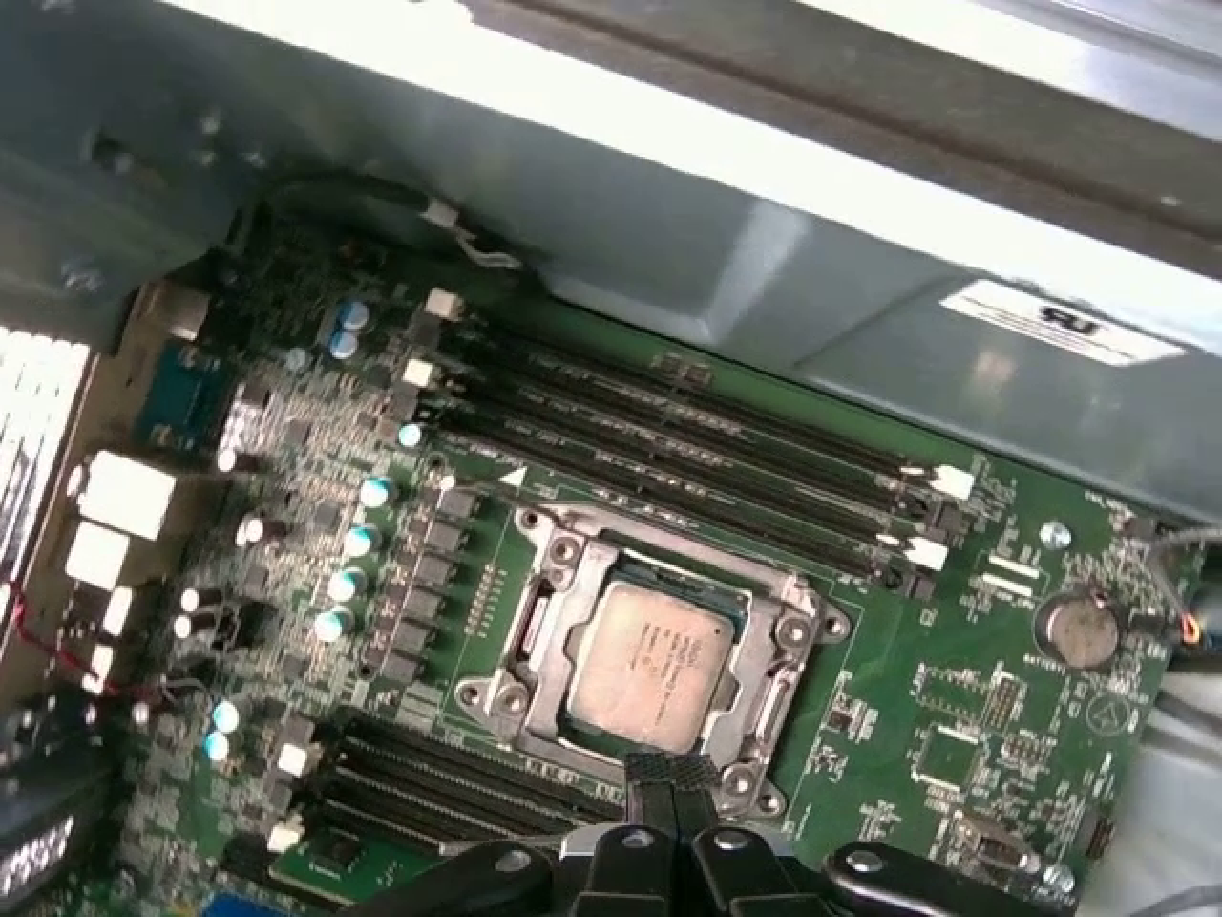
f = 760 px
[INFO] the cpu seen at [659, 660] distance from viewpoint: 21.5 centimetres.
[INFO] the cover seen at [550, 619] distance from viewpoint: 21.7 centimetres.
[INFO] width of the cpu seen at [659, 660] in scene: 4.0 centimetres.
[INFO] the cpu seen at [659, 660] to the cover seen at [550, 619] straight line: 3.3 centimetres.
